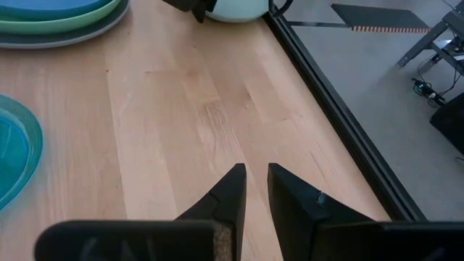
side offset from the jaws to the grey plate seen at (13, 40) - left: 267 millimetres
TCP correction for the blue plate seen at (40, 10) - left: 242 millimetres / up: 94 millimetres
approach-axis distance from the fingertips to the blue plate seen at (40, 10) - 216 millimetres
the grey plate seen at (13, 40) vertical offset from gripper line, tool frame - up: 59 millimetres
